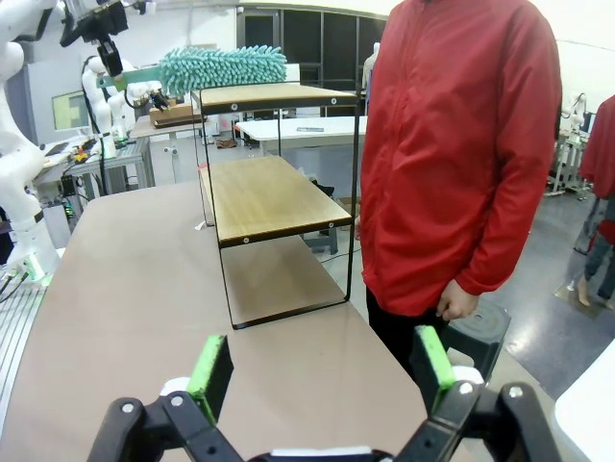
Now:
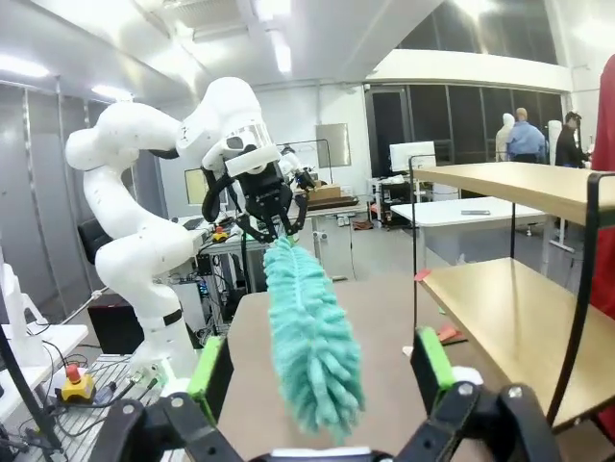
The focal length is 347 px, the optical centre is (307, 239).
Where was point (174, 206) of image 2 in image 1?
[43, 134]
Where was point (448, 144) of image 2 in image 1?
[317, 68]
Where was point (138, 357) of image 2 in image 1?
[13, 257]
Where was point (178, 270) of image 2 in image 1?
[46, 194]
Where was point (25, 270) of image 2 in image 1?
out of view
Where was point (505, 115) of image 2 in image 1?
[376, 44]
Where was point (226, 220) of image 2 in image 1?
[88, 143]
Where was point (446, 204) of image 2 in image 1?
[285, 122]
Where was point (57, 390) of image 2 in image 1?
out of view
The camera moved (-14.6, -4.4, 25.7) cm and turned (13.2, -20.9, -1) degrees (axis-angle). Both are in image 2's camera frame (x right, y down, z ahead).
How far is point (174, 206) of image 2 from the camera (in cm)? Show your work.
Match in image 1: (43, 134)
Lens distortion: too large to triangulate
Depth ~ 619.4 cm
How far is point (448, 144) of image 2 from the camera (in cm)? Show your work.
Match in image 1: (317, 68)
Lens distortion: too large to triangulate
Depth ~ 673.2 cm
